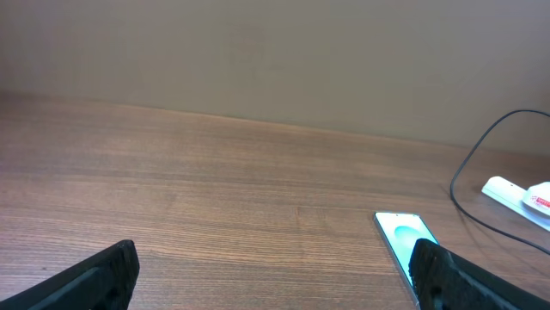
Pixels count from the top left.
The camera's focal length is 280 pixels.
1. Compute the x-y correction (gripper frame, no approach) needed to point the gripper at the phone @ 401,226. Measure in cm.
17.3 right; 18.1 down
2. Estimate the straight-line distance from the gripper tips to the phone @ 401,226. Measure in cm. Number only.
33.8
